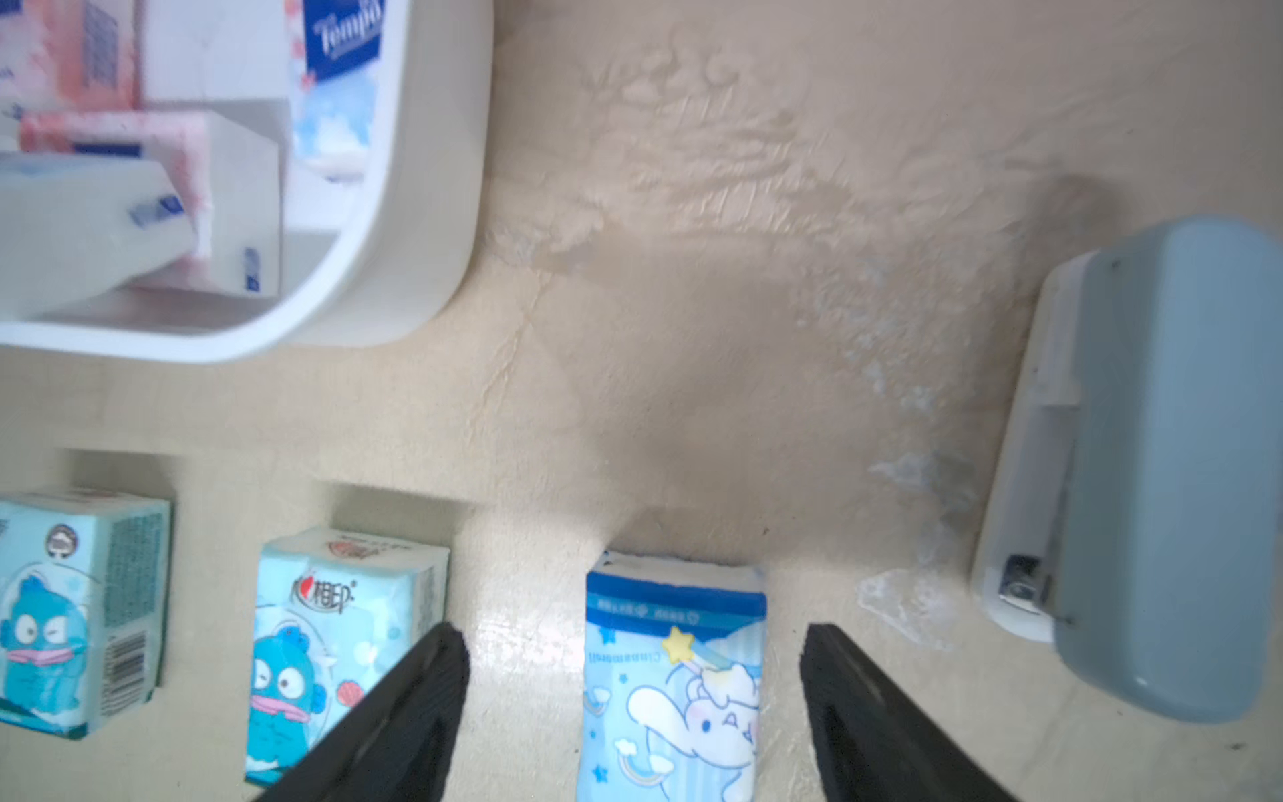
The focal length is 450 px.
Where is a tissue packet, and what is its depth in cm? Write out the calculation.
Location: (674, 639)
Edges: (585, 676), (759, 684)
Size in the image = √((759 − 585)² + (684 − 676)²) = 174 px
True size ≈ 4.9 cm
Depth = focal length × true size / size in the image = 450 × 4.9 / 174 = 12.7 cm
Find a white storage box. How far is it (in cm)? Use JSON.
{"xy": [376, 243], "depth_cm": 10.5}
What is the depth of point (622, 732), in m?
0.128
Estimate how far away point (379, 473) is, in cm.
16.9
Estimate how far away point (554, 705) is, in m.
0.159
